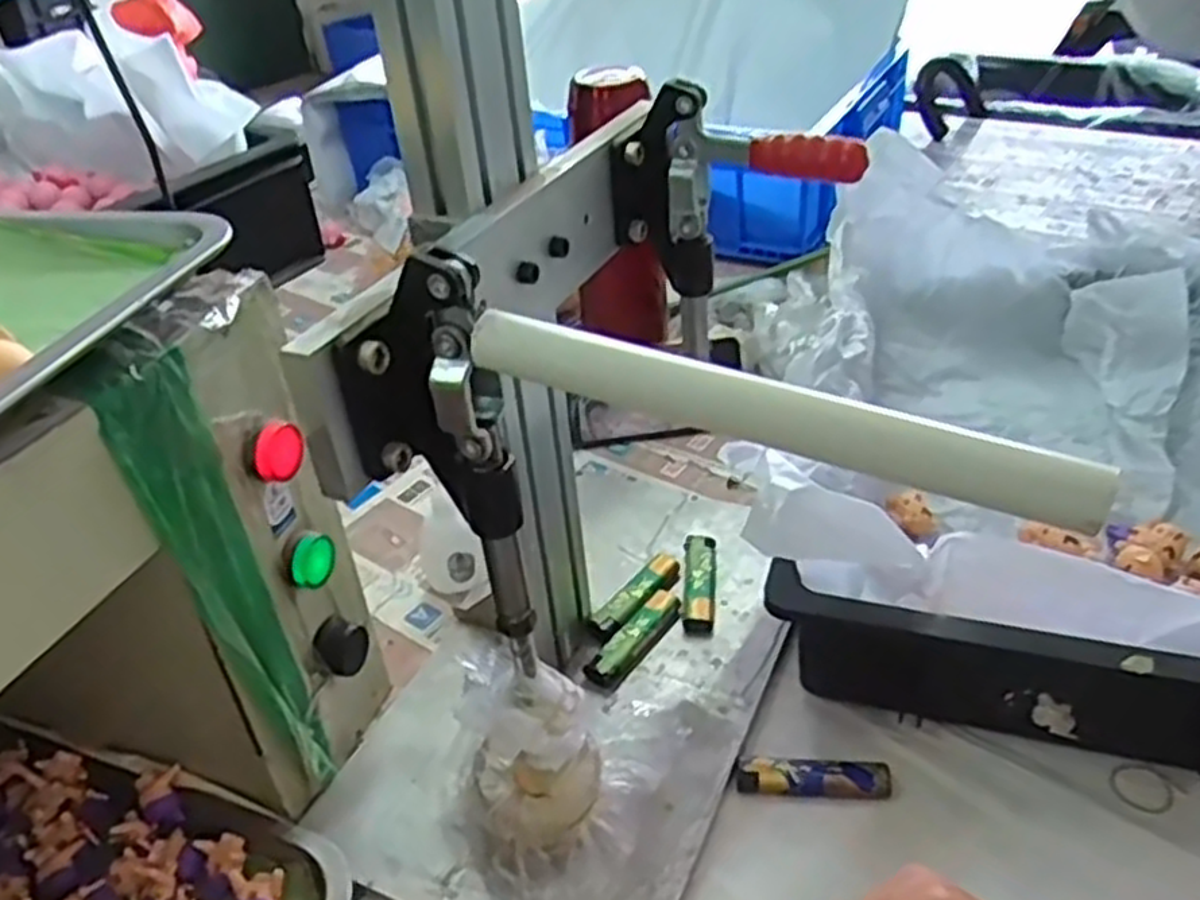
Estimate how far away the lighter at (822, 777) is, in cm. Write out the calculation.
Edges: (735, 775), (891, 781)
Real span: about 8.5 cm
Span in pixels = sqrt((891 - 735)^2 + (781 - 775)^2) = 156 px
Focal length: about 930 px
Distance from the camera = focal length * real span / span in pixels = 930 * 8.5 / 156 = 50.7 cm
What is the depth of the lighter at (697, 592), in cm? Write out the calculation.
Edges: (700, 535), (698, 636)
Real span: about 6.8 cm
Span in pixels = sqrt((700 - 698)^2 + (636 - 535)^2) = 101 px
Distance from the camera = focal length * real span / span in pixels = 930 * 6.8 / 101 = 62.6 cm
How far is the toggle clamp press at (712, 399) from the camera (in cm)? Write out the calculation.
Edges: (680, 79), (1021, 515)
Real span: about 23.6 cm
Span in pixels = sqrt((1021 - 680)^2 + (515 - 79)^2) = 554 px
Distance from the camera = focal length * real span / span in pixels = 930 * 23.6 / 554 = 39.6 cm
